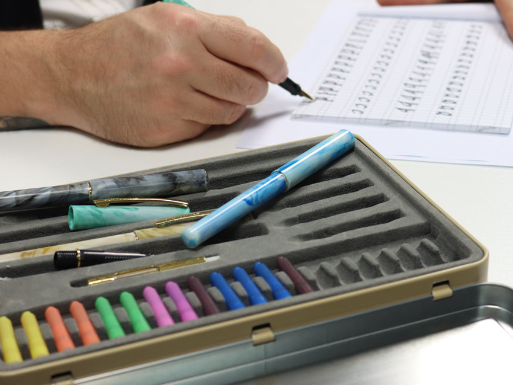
Longest side of the green pen cap near (118, 214) — how long?
Approx. 2.5 inches.
Estimate how far the cream colored pen near (106, 240) lies from the green pen cap near (118, 214) in the physical scene.
Approx. 0.8 inches.
Tell me the actual length of the gold pen clip near (138, 200).
Approx. 2.0 inches.
Please work out how wide the blue marbled fountain pen near (269, 188) is.
Approx. 0.4 inches.
